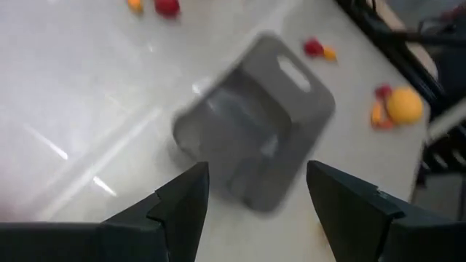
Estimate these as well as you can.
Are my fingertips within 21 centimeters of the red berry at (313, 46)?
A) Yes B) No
B
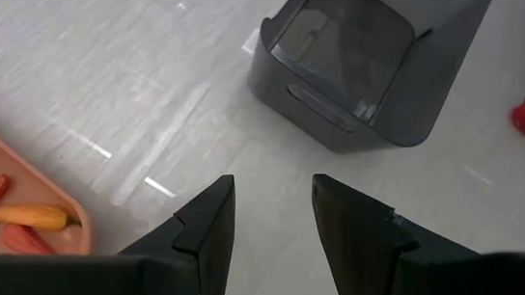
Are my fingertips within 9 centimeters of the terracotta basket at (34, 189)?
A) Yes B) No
B
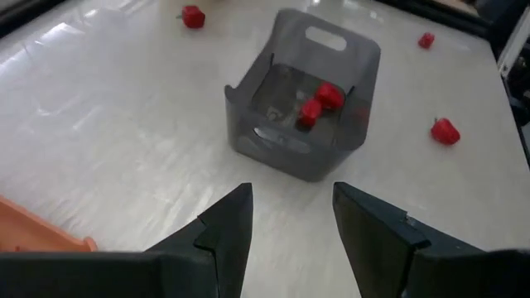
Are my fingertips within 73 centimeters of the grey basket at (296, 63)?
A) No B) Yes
B
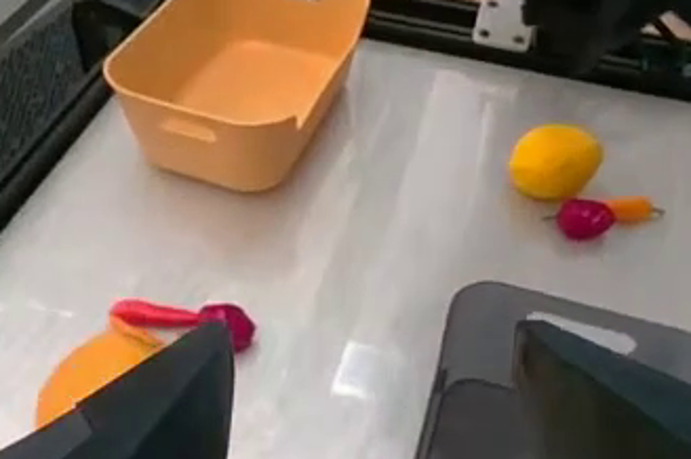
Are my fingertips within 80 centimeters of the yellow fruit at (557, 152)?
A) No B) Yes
B
